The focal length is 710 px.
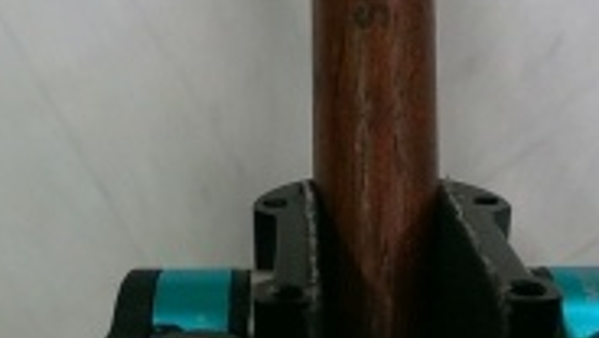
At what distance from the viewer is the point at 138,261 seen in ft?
0.42

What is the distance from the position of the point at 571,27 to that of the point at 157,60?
3.06 inches

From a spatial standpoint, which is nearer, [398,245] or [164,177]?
[398,245]

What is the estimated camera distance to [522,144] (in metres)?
0.13

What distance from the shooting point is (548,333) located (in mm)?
69

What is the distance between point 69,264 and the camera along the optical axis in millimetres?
128

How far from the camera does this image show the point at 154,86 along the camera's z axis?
13.6cm

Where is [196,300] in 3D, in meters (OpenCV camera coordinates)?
(-0.011, 0.014, 0.076)

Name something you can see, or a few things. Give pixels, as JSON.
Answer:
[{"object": "wooden handle", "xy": [369, 73]}]

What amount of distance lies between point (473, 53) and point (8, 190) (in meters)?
0.09

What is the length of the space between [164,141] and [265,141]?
19mm

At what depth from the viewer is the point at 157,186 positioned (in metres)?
0.13

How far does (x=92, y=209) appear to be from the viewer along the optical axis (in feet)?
0.43

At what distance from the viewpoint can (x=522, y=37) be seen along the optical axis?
0.436ft

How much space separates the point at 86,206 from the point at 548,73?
0.09 metres

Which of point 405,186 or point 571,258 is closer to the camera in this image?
point 405,186

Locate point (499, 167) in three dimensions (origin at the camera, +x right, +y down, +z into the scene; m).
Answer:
(0.036, 0.000, 0.127)
